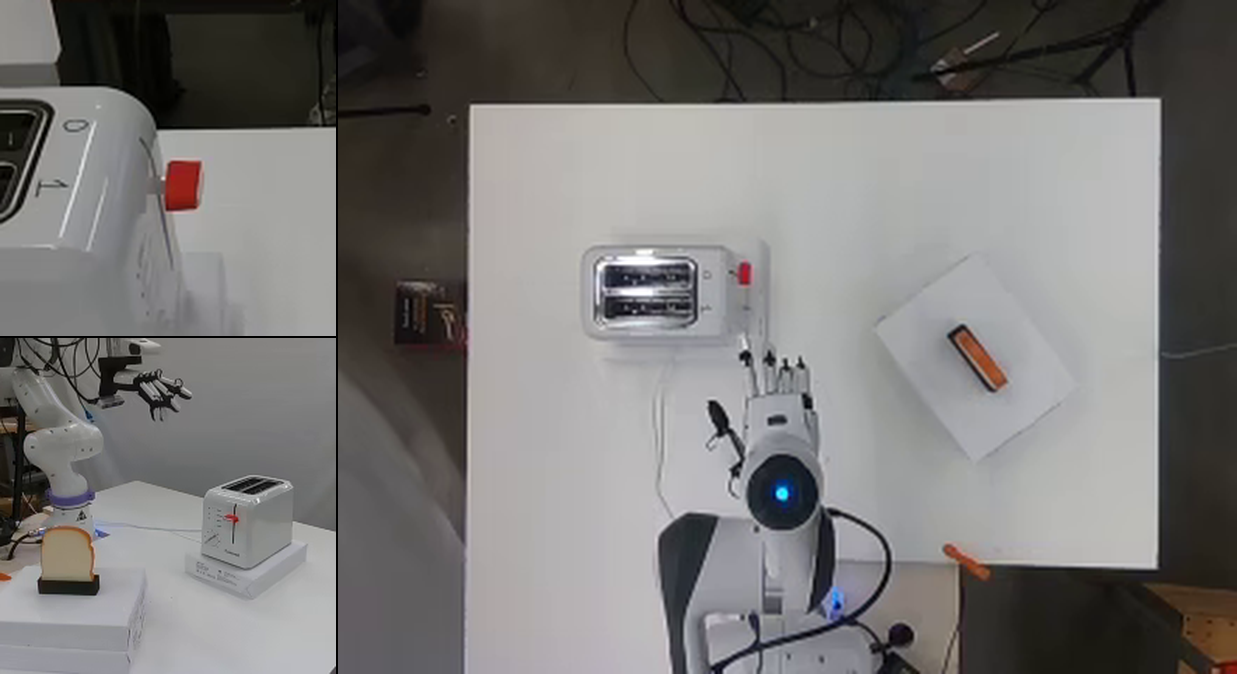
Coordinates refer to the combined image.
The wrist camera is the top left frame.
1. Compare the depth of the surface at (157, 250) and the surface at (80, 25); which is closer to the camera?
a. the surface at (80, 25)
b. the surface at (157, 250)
b
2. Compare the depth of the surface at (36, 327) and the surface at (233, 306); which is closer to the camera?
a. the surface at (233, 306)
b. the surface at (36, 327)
b
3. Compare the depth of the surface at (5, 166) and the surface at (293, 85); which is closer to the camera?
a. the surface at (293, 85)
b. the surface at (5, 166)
b
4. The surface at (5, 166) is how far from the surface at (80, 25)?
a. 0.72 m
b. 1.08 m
b
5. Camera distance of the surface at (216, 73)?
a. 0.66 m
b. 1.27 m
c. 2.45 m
c
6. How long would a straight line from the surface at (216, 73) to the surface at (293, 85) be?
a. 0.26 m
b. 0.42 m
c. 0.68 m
a
